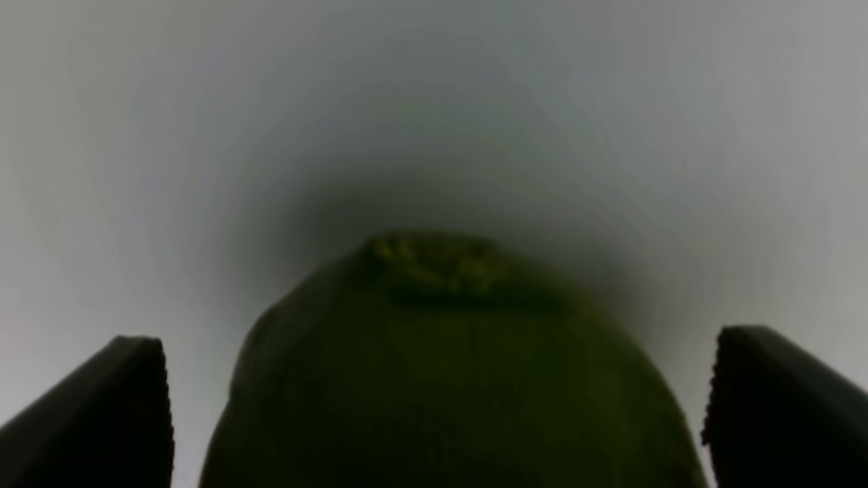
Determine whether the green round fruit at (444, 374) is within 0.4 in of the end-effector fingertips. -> no
